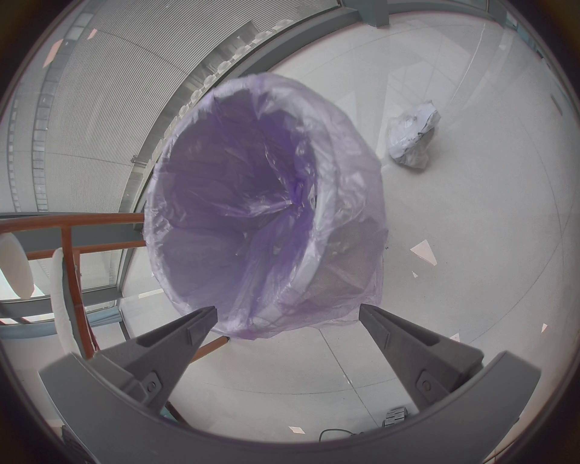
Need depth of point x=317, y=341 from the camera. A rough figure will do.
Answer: ~34 cm
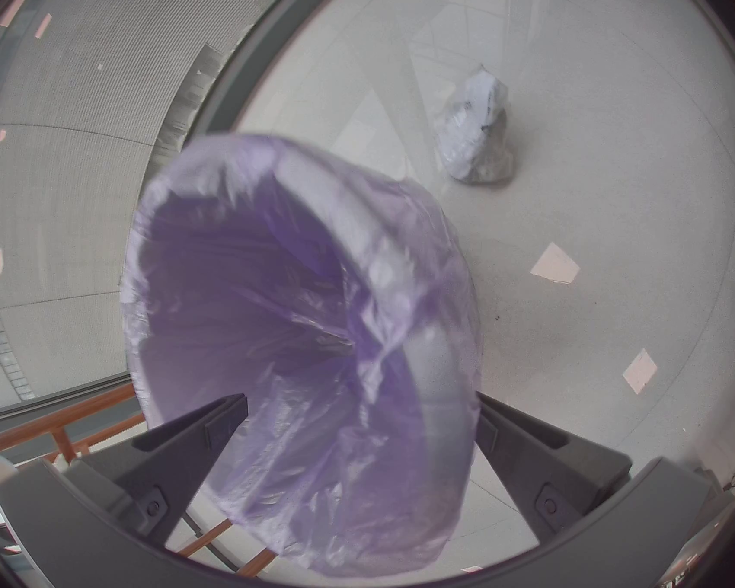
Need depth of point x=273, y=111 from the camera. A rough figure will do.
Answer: ~32 cm
